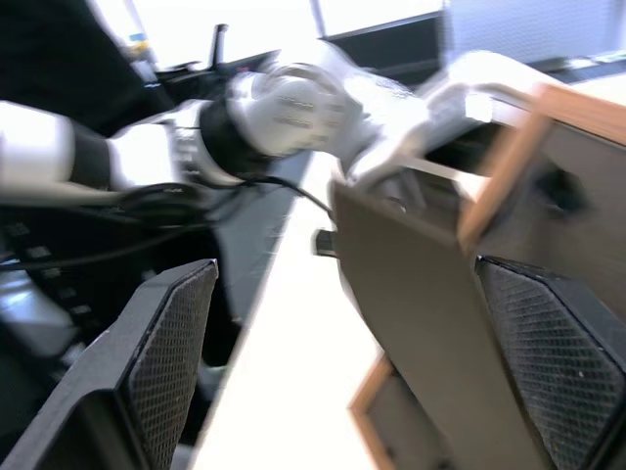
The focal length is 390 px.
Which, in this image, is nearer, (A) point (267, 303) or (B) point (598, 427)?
(B) point (598, 427)

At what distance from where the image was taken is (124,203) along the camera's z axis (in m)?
0.291

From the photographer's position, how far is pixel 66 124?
0.263 meters

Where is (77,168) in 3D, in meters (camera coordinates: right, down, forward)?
(-0.158, -0.045, 0.263)

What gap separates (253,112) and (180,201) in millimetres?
99

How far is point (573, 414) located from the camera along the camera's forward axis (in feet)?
0.216

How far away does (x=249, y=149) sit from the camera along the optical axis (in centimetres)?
26.4

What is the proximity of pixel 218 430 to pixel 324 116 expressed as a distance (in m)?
0.252

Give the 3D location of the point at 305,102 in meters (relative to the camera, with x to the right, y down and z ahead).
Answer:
(-0.001, -0.078, 0.227)

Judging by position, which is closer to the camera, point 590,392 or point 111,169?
point 590,392

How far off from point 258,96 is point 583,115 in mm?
181

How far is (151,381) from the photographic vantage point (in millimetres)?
63

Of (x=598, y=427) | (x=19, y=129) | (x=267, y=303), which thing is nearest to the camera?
(x=598, y=427)

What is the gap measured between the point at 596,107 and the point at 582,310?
5.8 cm

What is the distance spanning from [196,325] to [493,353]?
70 millimetres

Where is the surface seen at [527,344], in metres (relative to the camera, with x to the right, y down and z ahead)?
(0.046, 0.023, 0.080)

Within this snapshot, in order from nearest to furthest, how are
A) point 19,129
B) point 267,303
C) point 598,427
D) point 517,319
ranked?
point 598,427 → point 517,319 → point 19,129 → point 267,303

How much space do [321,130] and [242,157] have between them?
0.064m

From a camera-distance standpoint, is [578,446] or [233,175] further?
[233,175]

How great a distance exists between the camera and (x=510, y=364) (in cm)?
8.8

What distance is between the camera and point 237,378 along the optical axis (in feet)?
1.117

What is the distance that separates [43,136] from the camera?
247 mm

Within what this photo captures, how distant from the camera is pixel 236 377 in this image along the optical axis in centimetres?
34.2
